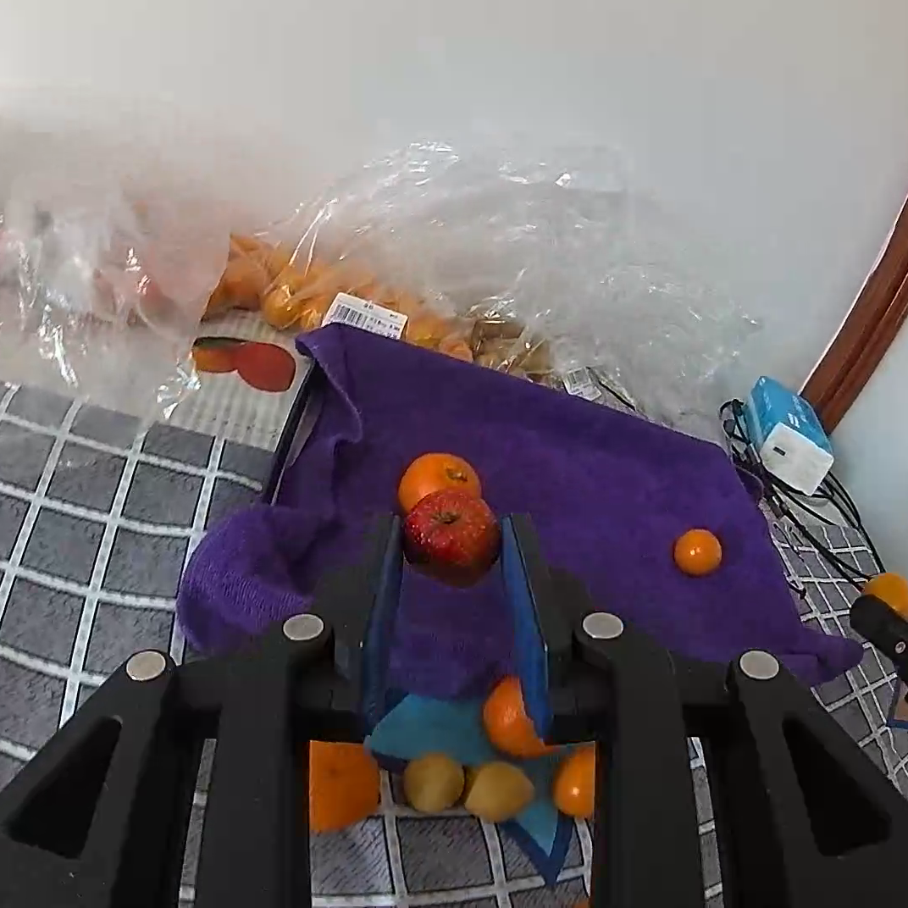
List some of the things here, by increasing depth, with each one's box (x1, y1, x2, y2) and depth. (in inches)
1. orange fruit: [308, 741, 379, 833]; 5.4 in
2. brown round fruit: [403, 753, 465, 814]; 6.0 in
3. brown round fruit: [464, 761, 535, 823]; 6.1 in
4. orange fruit: [552, 746, 595, 819]; 6.4 in
5. orange fruit: [483, 676, 551, 758]; 7.0 in
6. orange fruit: [397, 452, 481, 514]; 10.1 in
7. orange fruit: [673, 529, 723, 576]; 11.8 in
8. purple towel: [178, 325, 861, 698]; 13.8 in
9. orange fruit: [260, 285, 302, 329]; 14.5 in
10. orange fruit: [254, 242, 292, 278]; 14.6 in
11. orange fruit: [297, 293, 335, 331]; 14.6 in
12. orange fruit: [402, 312, 451, 350]; 15.0 in
13. clear plastic bag: [210, 143, 758, 432]; 17.4 in
14. blue white box: [745, 377, 834, 496]; 18.4 in

